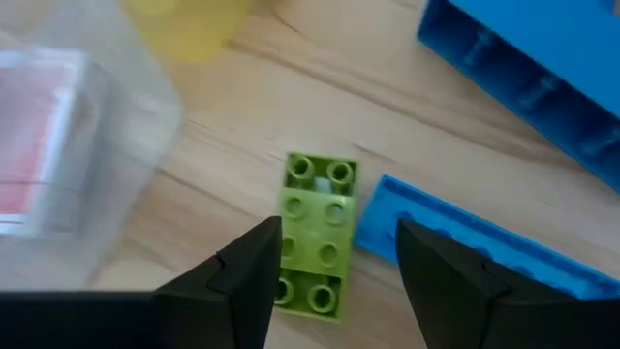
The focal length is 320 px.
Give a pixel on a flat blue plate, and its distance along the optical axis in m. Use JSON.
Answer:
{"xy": [467, 227], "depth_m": 0.131}

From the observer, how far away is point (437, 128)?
152 millimetres

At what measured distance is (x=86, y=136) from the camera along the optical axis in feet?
0.512

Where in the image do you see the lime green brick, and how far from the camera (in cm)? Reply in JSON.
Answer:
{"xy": [317, 236], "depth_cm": 11.8}

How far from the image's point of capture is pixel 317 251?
0.381 ft

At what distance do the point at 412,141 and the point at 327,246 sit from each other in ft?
0.229

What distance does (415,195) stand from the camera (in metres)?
0.133

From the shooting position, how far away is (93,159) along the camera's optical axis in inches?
6.32

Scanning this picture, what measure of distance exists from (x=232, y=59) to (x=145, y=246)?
0.107 metres

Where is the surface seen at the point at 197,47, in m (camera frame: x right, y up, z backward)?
(-0.064, 0.072, -0.176)

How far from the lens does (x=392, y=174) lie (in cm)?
14.8

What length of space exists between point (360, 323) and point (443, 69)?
129 millimetres

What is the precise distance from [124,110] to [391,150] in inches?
5.67

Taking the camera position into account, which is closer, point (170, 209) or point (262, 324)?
point (262, 324)

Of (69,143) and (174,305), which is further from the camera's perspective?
(69,143)

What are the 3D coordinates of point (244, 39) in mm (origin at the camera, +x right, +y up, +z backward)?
(-37, 77, -176)

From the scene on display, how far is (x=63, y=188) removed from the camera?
0.143 m

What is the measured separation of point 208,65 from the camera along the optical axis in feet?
0.570

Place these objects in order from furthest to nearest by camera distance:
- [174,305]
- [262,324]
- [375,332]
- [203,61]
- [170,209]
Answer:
[203,61]
[170,209]
[375,332]
[262,324]
[174,305]
